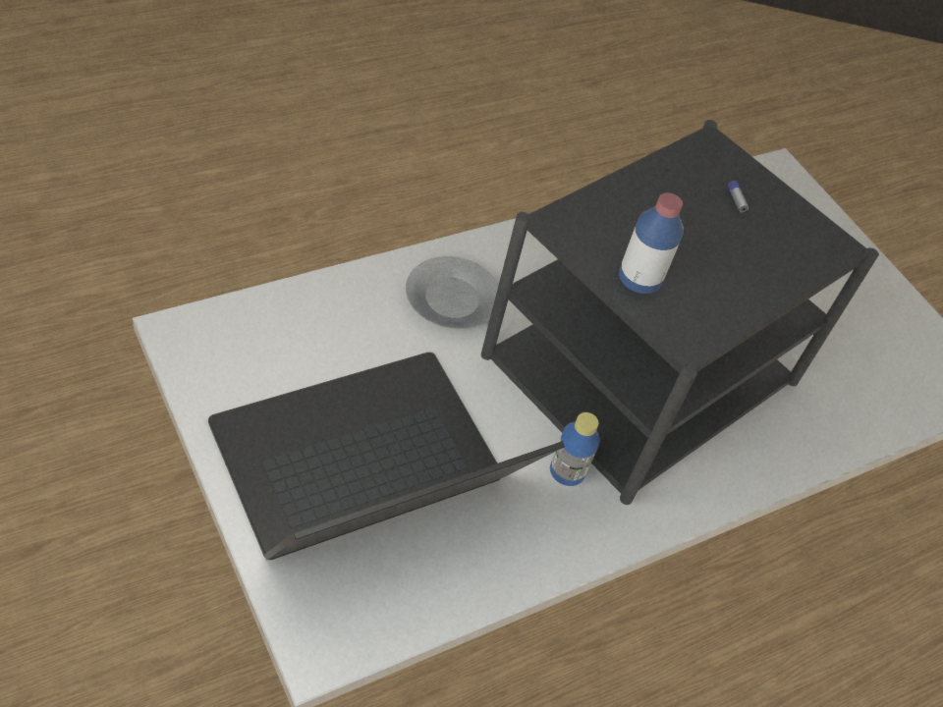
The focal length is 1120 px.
the plate near <452, 292> distance from lens (feet) = 5.9
the laptop near <355, 453> camera depth (feet) = 5.1
viewer distance to the bottle near <652, 245> (feet) = 4.5
point <818, 502> distance from viewpoint (feet) = 9.1
estimated depth of point <254, 528> (feet) = 4.8
camera range to point <194, 502> (feet) = 8.3
point <246, 464> camera range (feet) = 5.0
point <417, 462> depth value (feet) = 5.1
